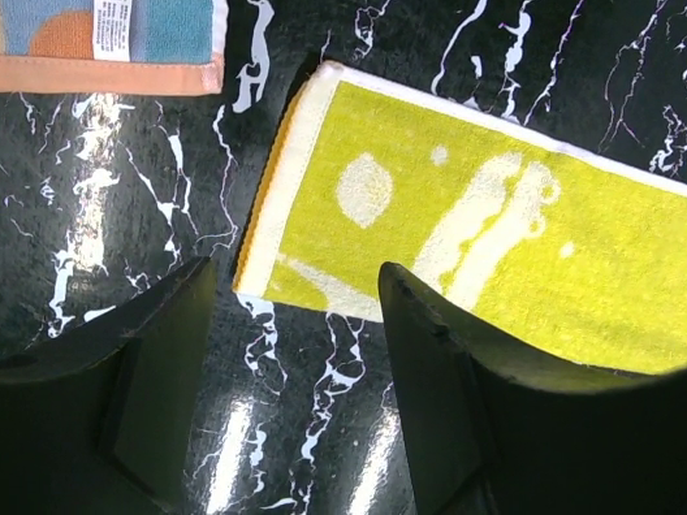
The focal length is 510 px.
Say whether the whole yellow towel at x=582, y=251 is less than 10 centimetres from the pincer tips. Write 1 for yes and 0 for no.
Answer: 0
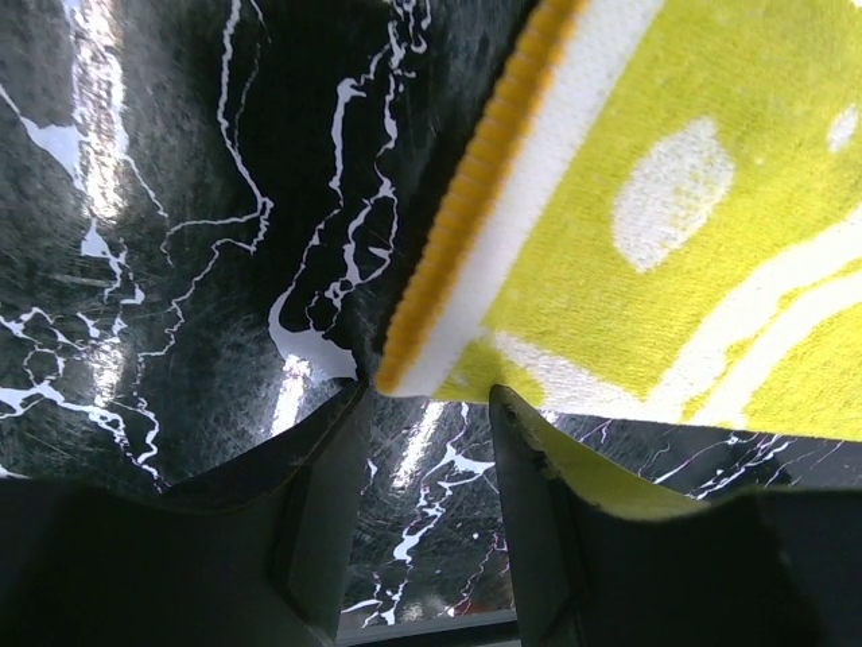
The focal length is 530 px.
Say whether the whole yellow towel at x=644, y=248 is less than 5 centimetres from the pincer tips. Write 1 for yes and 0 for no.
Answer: 0
